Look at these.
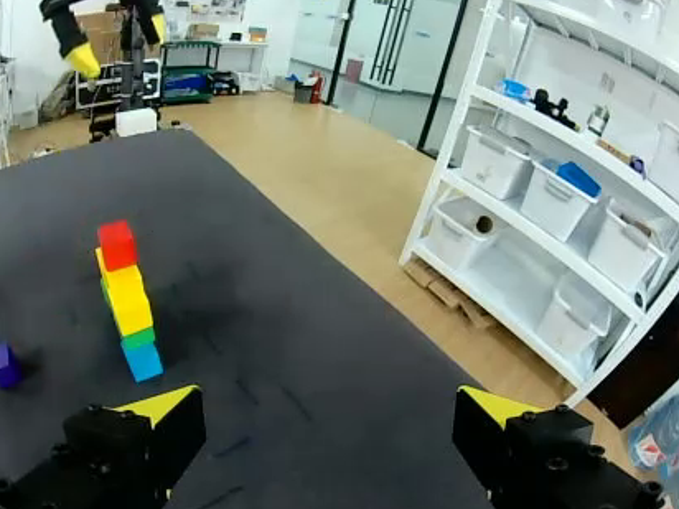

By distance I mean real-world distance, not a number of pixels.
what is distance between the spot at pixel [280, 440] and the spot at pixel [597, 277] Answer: 1292 mm
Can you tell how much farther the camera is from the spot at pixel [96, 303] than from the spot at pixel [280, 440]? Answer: 60 mm
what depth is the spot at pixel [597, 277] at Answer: 1052 mm
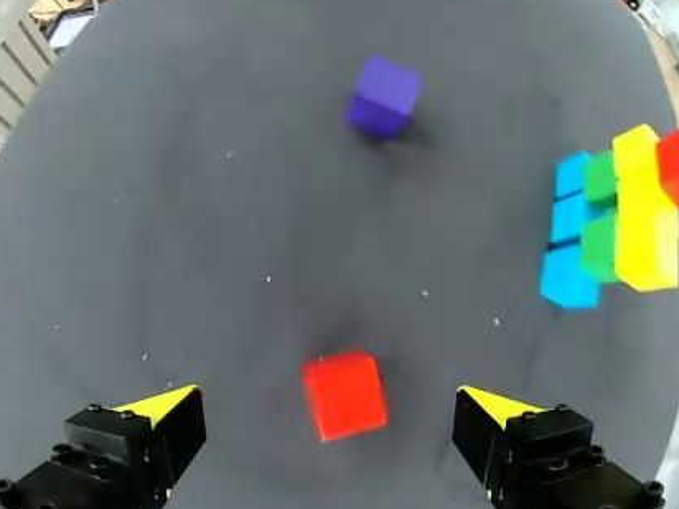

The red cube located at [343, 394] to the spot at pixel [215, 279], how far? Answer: 82 mm
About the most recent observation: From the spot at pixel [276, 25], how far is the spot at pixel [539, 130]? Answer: 202 mm
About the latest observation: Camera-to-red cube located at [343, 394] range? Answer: 133 mm
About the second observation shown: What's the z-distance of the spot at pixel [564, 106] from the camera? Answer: 233 mm
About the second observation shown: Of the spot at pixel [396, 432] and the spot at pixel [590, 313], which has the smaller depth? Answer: the spot at pixel [396, 432]
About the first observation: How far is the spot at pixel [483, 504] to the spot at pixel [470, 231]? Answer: 1329 mm
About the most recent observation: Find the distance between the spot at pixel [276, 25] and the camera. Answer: 194 mm
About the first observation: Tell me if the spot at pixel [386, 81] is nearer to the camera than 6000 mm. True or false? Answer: true
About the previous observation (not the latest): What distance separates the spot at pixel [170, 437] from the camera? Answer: 79 mm
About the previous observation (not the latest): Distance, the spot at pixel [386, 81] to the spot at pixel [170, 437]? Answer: 3969 mm
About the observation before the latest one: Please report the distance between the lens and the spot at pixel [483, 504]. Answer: 241 mm
